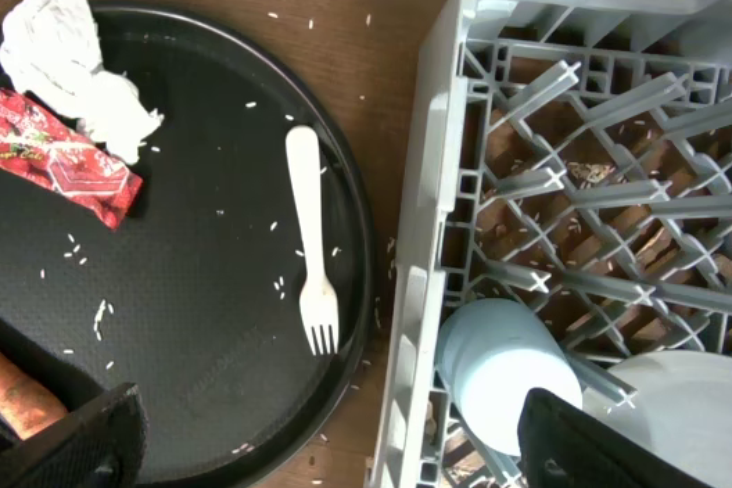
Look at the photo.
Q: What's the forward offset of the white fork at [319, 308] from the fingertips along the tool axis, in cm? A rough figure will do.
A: It's 19 cm.
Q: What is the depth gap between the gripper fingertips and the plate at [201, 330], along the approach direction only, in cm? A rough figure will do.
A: 20 cm along the approach axis.
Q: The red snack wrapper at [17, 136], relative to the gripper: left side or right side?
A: I'm going with left.
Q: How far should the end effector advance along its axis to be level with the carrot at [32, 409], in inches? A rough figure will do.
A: Approximately 6 in.
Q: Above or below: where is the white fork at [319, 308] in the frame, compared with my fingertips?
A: In the frame, the white fork at [319, 308] is above the fingertips.
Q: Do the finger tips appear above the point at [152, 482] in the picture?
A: Yes.
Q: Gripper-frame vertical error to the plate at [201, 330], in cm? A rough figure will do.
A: In the gripper's own frame, the vertical correction needed to align with the plate at [201, 330] is 12 cm down.
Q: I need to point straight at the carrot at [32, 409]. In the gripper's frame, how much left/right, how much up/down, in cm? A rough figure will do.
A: To center the carrot at [32, 409] on the tool axis, the gripper moves 20 cm to the left and 16 cm down.
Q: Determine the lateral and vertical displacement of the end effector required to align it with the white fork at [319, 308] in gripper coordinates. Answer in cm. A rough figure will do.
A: It's 1 cm to the left and 10 cm down.
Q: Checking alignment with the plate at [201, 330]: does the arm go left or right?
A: Hmm, left.
